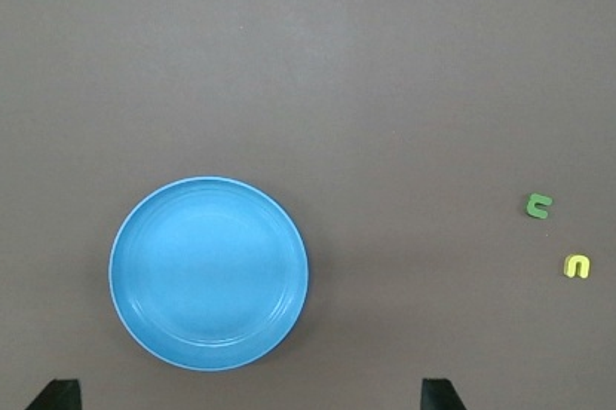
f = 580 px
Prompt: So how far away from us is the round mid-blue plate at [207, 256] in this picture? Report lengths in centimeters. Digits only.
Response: 59.0

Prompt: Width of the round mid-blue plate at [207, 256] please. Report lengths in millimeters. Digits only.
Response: 197

